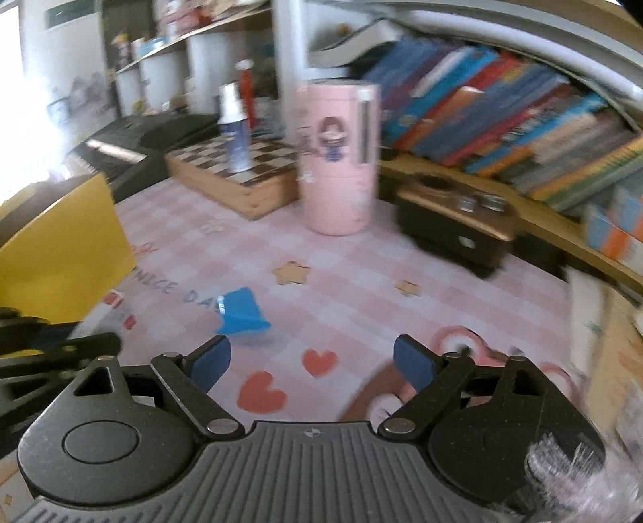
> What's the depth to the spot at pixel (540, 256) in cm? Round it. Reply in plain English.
Close to 30 cm.
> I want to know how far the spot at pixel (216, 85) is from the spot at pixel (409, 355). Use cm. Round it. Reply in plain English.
About 86 cm apart.
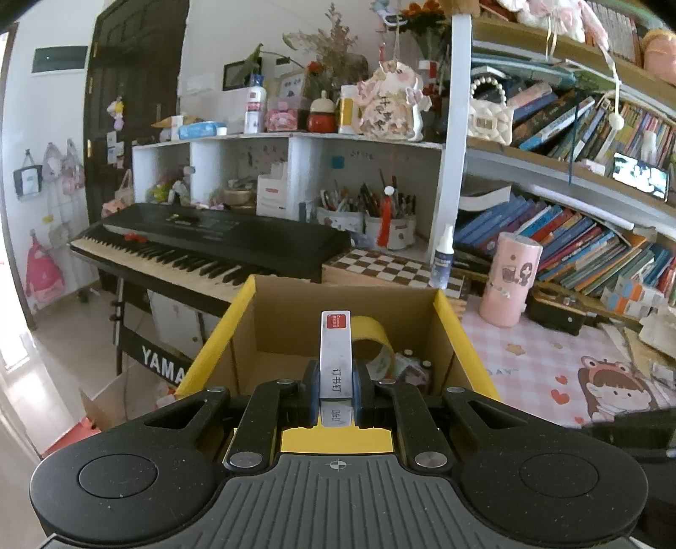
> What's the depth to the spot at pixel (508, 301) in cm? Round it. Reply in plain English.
Close to 53 cm.
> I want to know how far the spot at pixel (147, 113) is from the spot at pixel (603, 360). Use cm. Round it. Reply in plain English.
About 202 cm apart.
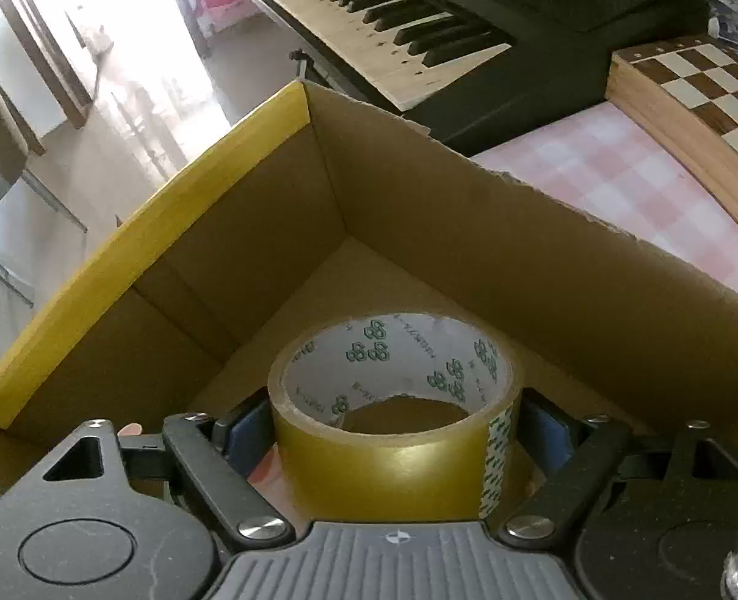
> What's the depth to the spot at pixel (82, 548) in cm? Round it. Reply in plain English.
Close to 5 cm.
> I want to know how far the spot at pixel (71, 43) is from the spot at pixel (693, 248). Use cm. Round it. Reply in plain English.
About 319 cm apart.
